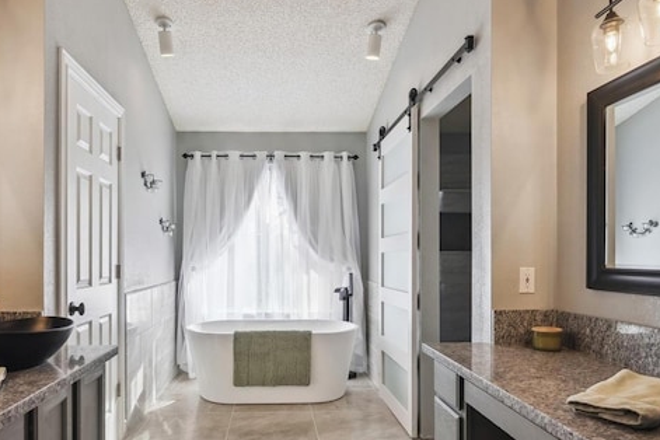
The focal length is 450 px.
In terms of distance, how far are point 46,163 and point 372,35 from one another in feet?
7.46

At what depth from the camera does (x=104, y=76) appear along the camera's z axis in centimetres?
267

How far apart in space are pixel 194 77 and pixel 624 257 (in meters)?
3.44

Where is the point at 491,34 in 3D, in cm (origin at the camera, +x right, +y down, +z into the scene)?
(72, -84, 220)

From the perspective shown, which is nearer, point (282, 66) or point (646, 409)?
point (646, 409)

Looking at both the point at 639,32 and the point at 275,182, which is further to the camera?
the point at 275,182

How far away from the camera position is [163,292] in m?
4.02

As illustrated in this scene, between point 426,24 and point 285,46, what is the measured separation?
3.71 feet

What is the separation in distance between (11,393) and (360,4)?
3.06m

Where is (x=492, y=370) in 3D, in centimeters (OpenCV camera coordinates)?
(56, 53, 163)

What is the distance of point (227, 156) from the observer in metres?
4.80

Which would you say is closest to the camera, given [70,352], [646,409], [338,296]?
[646,409]

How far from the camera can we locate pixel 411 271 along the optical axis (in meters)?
3.06

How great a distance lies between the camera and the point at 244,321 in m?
4.50

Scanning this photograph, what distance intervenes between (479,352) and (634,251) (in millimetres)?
662

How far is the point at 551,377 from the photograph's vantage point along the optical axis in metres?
1.55

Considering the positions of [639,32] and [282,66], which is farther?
[282,66]

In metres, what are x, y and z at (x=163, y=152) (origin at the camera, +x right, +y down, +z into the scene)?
(-1.60, -0.65, 4.22)

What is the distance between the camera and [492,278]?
213 centimetres

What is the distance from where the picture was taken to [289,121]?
189 inches

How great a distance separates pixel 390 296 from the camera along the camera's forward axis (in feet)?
11.9

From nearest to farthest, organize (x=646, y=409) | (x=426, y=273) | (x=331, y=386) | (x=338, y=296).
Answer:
(x=646, y=409) < (x=426, y=273) < (x=331, y=386) < (x=338, y=296)

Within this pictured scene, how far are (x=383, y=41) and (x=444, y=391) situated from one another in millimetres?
2737
